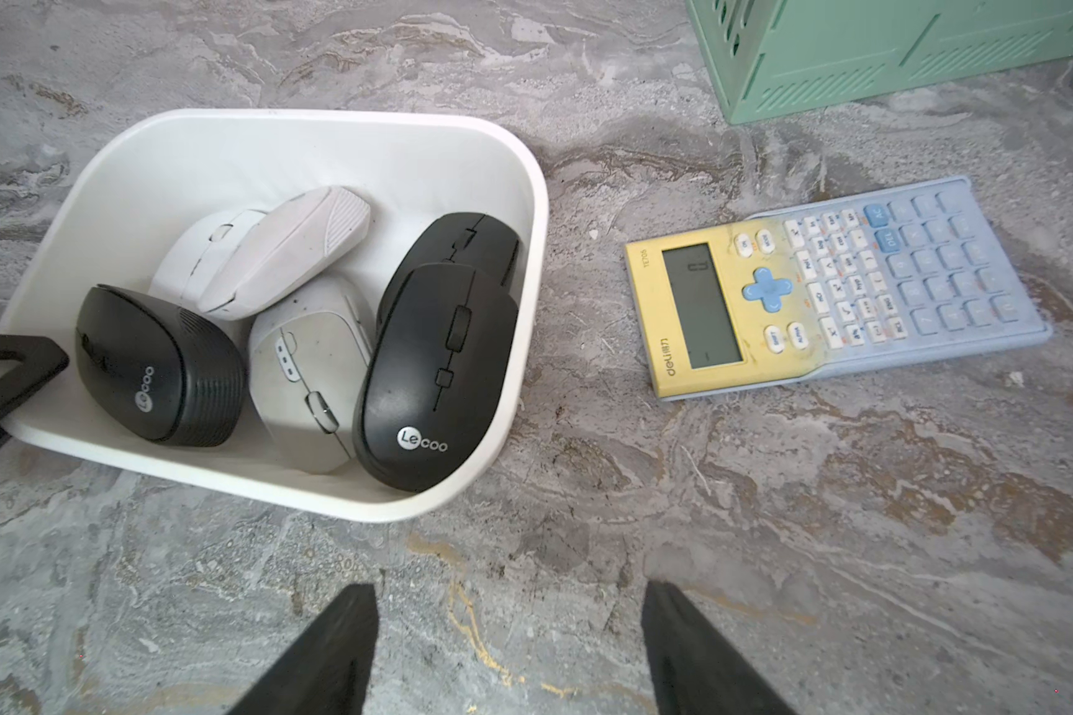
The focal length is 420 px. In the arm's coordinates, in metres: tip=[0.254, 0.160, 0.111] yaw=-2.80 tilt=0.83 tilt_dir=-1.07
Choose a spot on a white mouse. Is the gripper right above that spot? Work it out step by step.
White mouse: pixel (307, 342)
Spot straight below the gripper: (553, 569)
Error right in the picture ≈ -0.111 m
Error up in the picture ≈ 0.091 m
Picture right, in the arm's axes = (cos(yaw), sin(yaw)) = (cos(-2.80), sin(-2.80)) = (-0.942, -0.335)
Picture up, in the arm's axes = (-sin(yaw), cos(yaw)) = (0.335, -0.942)
Move = error right × picture right + error up × picture up = -0.111 × (-0.942, -0.335) + 0.091 × (0.335, -0.942) = (0.135, -0.049) m
Target = tip + move = (0.254, 0.160) + (0.135, -0.049) = (0.389, 0.111) m
Length of the move = √(0.135² + (-0.049)²) = 0.144 m
Lined up (within 0.02 m)? 0.144 ≥ 0.02, so no
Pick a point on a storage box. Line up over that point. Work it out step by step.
Storage box: pixel (191, 164)
Spot straight below the gripper: (553, 569)
Error right in the picture ≈ -0.189 m
Error up in the picture ≈ 0.189 m
Picture right, in the arm's axes = (cos(yaw), sin(yaw)) = (cos(-2.80), sin(-2.80)) = (-0.942, -0.335)
Picture up, in the arm's axes = (-sin(yaw), cos(yaw)) = (0.335, -0.942)
Move = error right × picture right + error up × picture up = -0.189 × (-0.942, -0.335) + 0.189 × (0.335, -0.942) = (0.241, -0.115) m
Target = tip + move = (0.254, 0.160) + (0.241, -0.115) = (0.495, 0.045) m
Length of the move = √(0.241² + (-0.115)²) = 0.267 m
Already lined up (within 0.02 m)? 0.267 ≥ 0.02, so no
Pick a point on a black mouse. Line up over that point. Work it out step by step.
Black mouse: pixel (439, 358)
Spot straight below the gripper: (553, 569)
Error right in the picture ≈ -0.041 m
Error up in the picture ≈ 0.077 m
Picture right, in the arm's axes = (cos(yaw), sin(yaw)) = (cos(-2.80), sin(-2.80)) = (-0.942, -0.335)
Picture up, in the arm's axes = (-sin(yaw), cos(yaw)) = (0.335, -0.942)
Move = error right × picture right + error up × picture up = -0.041 × (-0.942, -0.335) + 0.077 × (0.335, -0.942) = (0.064, -0.059) m
Target = tip + move = (0.254, 0.160) + (0.064, -0.059) = (0.318, 0.101) m
Length of the move = √(0.064² + (-0.059)²) = 0.087 m
Already lined up (within 0.02 m)? 0.087 ≥ 0.02, so no
